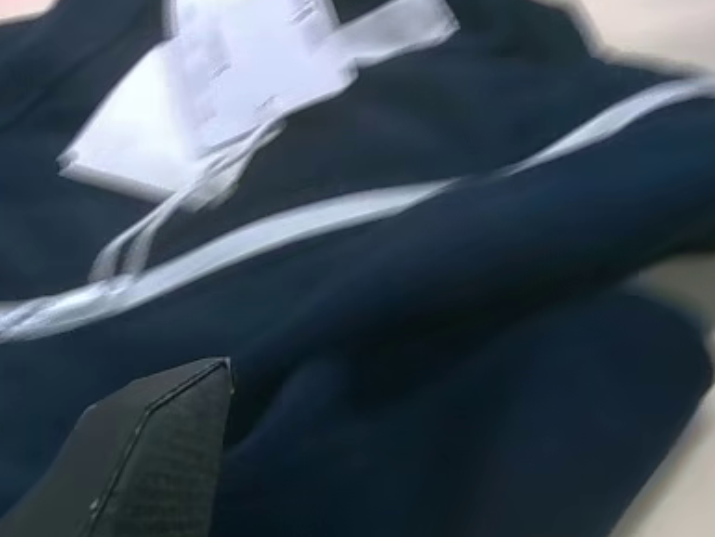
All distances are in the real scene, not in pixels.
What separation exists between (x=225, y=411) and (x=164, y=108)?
0.181 m

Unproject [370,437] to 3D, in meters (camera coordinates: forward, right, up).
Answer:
(0.134, 0.002, -0.032)

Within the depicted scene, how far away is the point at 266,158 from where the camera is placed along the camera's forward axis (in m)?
0.233

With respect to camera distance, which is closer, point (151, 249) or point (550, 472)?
point (550, 472)

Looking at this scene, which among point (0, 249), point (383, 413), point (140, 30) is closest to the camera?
point (383, 413)

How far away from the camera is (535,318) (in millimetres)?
164

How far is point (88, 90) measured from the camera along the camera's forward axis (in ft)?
0.878

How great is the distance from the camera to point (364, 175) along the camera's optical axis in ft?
0.749

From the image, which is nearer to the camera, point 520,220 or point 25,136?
point 520,220

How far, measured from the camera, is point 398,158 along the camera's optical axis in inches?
9.23

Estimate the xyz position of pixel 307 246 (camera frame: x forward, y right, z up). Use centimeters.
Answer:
(18.6, -1.2, 0.5)

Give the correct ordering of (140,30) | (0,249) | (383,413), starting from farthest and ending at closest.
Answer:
1. (140,30)
2. (0,249)
3. (383,413)

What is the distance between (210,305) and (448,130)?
0.111 m

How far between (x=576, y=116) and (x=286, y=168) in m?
0.103

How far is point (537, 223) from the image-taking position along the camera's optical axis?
0.530ft

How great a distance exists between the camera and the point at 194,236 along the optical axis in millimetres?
210

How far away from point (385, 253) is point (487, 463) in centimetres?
4.7

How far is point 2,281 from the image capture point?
19.8 centimetres

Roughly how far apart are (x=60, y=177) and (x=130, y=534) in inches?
7.59

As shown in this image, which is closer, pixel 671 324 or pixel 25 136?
pixel 671 324

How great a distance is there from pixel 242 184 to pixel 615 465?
13.4 centimetres

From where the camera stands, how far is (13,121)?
0.258 metres

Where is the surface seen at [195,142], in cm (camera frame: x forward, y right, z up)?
(24.5, -5.2, 4.1)
